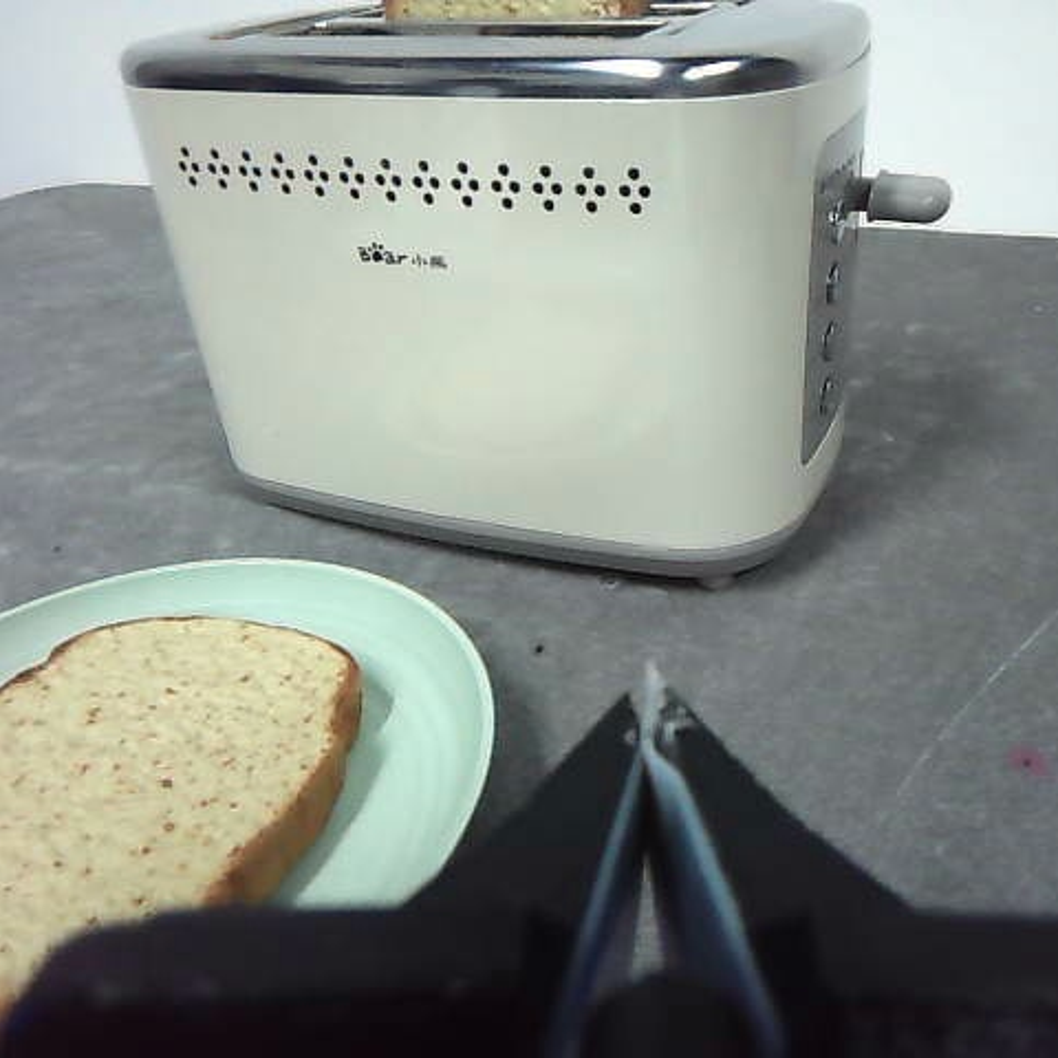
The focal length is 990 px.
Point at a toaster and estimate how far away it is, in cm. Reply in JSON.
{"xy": [512, 309], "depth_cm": 31.4}
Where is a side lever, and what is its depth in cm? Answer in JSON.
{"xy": [902, 197], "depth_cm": 35.1}
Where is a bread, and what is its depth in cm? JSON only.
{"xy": [115, 772], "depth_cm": 26.7}
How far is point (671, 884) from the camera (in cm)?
10.7
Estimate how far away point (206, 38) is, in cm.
33.2
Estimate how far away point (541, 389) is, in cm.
32.7
